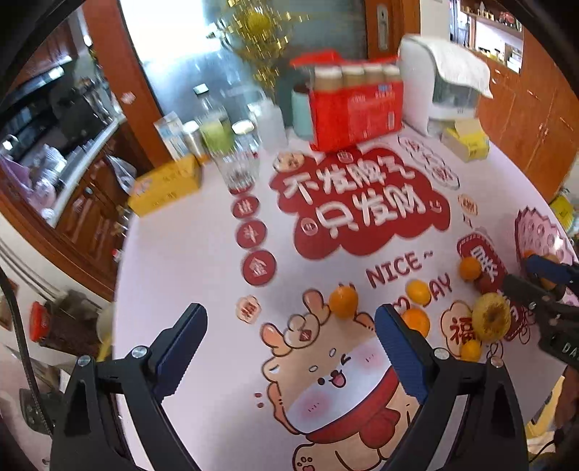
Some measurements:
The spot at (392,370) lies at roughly 0.23 m from the camera.
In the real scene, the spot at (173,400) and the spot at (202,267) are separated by 0.22 m, point to point.
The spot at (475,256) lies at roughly 0.28 m from the camera.
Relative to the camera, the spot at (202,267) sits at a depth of 0.35 m.
